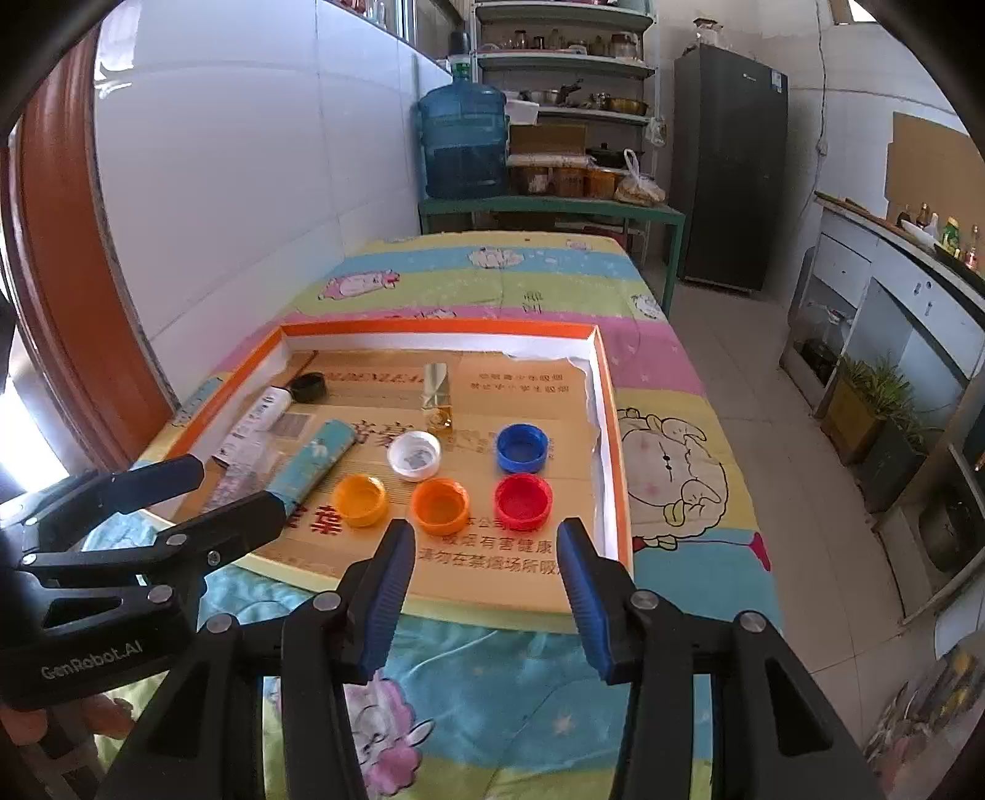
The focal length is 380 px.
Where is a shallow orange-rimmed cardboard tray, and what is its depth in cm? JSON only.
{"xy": [514, 370], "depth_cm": 29.7}
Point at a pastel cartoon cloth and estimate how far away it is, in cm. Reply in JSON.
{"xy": [470, 712], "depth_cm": 12.6}
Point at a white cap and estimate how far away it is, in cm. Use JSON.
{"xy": [415, 451], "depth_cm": 22.4}
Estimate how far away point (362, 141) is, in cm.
59.5
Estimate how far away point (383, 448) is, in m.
0.234
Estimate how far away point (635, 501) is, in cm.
20.4
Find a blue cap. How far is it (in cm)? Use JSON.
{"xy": [521, 445], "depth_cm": 22.8}
